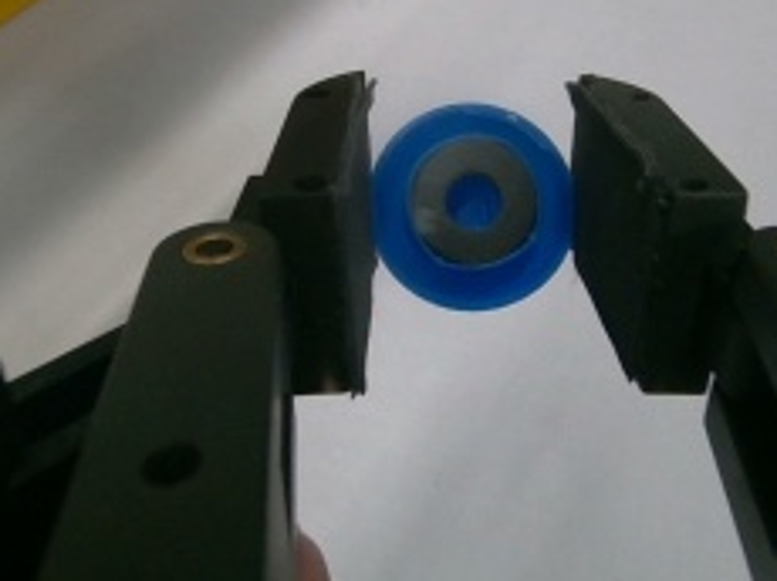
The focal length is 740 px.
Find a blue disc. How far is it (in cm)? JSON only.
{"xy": [471, 170], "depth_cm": 11.1}
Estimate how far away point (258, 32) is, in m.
0.254
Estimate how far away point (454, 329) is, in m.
0.220
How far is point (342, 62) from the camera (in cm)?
25.3
